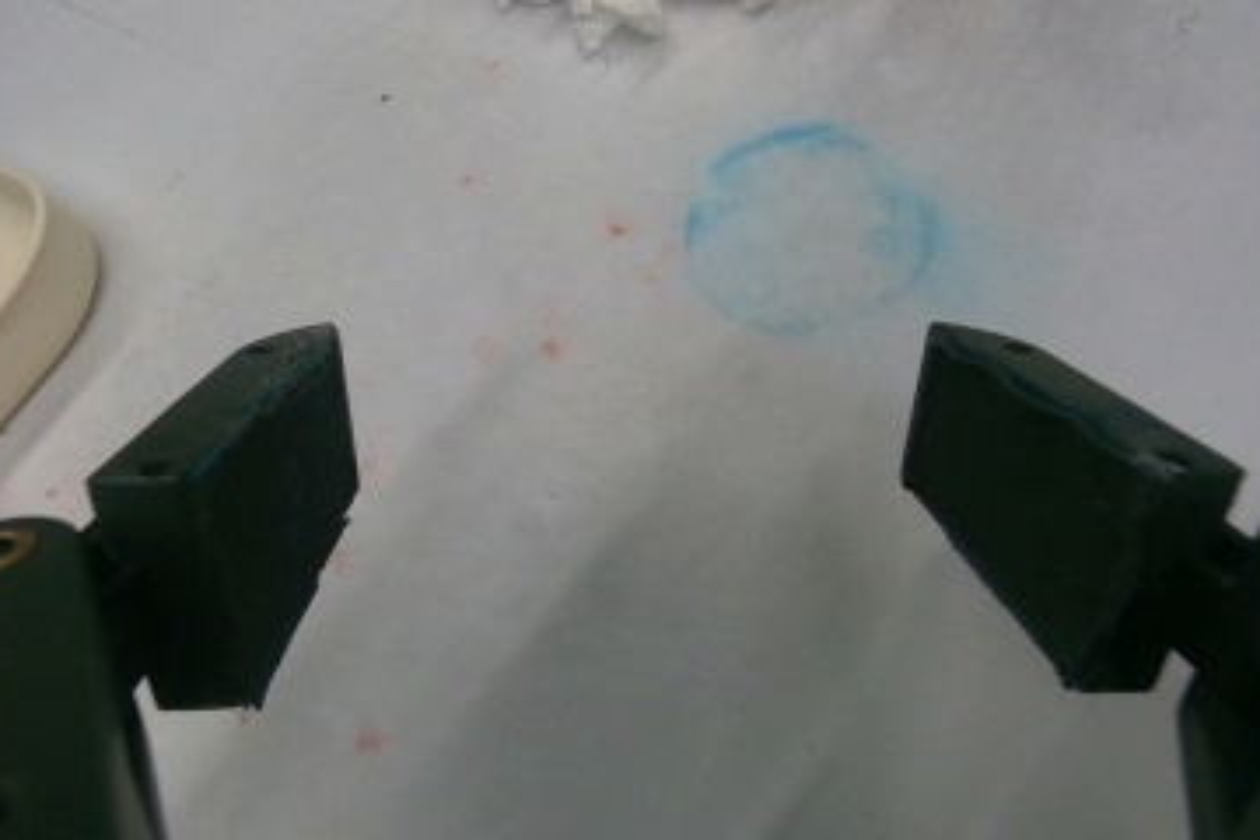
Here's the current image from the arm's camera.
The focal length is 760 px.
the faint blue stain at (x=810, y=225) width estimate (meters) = 0.045
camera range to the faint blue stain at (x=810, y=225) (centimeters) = 14.3
